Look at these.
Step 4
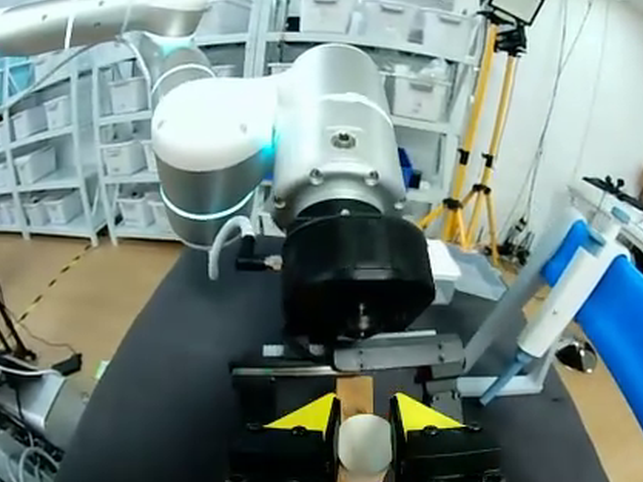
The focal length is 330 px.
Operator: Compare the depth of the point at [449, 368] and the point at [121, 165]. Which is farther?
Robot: The point at [121, 165].
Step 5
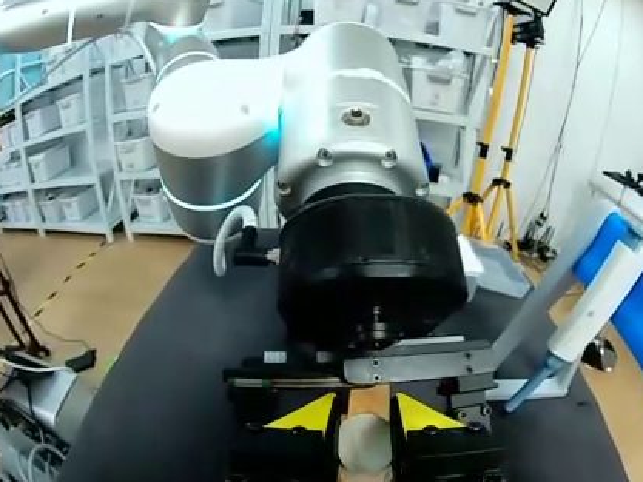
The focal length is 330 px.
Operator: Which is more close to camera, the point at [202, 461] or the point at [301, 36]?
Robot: The point at [202, 461].
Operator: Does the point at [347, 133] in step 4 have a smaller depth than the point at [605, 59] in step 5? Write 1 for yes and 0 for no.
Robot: 1
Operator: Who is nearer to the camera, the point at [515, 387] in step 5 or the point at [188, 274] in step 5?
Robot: The point at [515, 387] in step 5.
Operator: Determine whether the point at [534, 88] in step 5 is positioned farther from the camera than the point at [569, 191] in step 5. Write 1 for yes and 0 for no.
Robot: 0
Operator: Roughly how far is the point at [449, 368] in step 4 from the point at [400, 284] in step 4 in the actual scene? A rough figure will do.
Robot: Roughly 3 inches.
